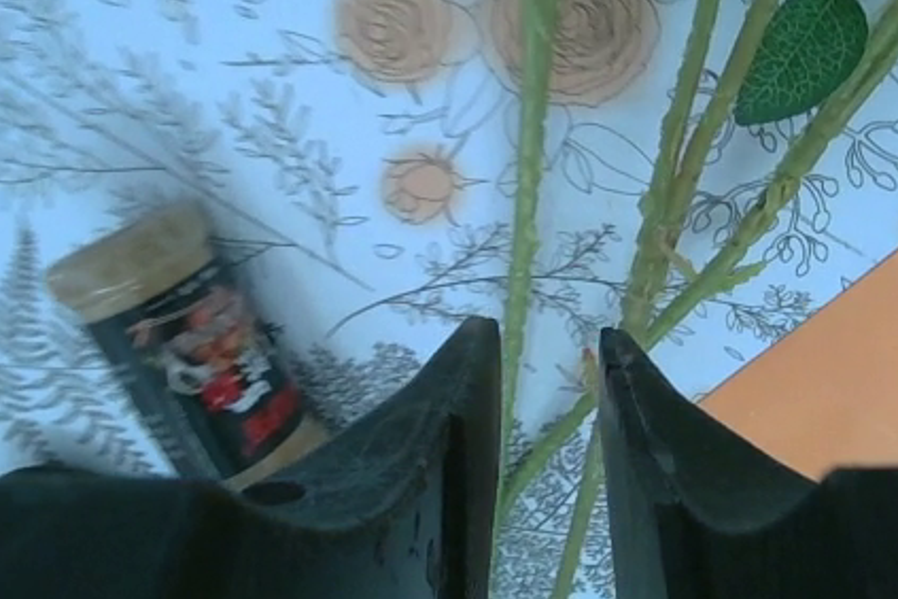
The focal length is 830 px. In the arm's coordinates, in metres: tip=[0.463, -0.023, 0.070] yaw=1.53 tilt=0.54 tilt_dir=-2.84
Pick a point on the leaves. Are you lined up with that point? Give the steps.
Leaves: pixel (803, 54)
Spot straight below the gripper: (595, 231)
Gap right in the image ≈ 0.041 m
Gap up in the image ≈ 0.048 m
Image right, in the arm's axes = (cos(yaw), sin(yaw)) = (cos(1.53), sin(1.53)) = (0.041, 0.999)
Image up, in the arm's axes = (-sin(yaw), cos(yaw)) = (-0.999, 0.041)
Move = gap right · image right + gap up · image up = 0.041 · (0.041, 0.999) + 0.048 · (-0.999, 0.041) = (-0.046, 0.043) m
New position = tip + move = (0.463, -0.023) + (-0.046, 0.043) = (0.417, 0.020) m
Distance to move = √((-0.046)² + 0.043²) = 0.063 m
Lined up (within 0.02 m)? 0.063 ≥ 0.02, so no
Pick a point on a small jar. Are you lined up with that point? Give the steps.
Small jar: pixel (187, 340)
Spot straight below the gripper: (595, 231)
Gap right in the image ≈ -0.097 m
Gap up in the image ≈ -0.026 m
Image right, in the arm's axes = (cos(yaw), sin(yaw)) = (cos(1.53), sin(1.53)) = (0.041, 0.999)
Image up, in the arm's axes = (-sin(yaw), cos(yaw)) = (-0.999, 0.041)
Move = gap right · image right + gap up · image up = -0.097 · (0.041, 0.999) + (-0.026) · (-0.999, 0.041) = (0.022, -0.098) m
New position = tip + move = (0.463, -0.023) + (0.022, -0.098) = (0.485, -0.121) m
Distance to move = √(0.022² + (-0.098)²) = 0.100 m
Lined up (within 0.02 m)? 0.100 ≥ 0.02, so no
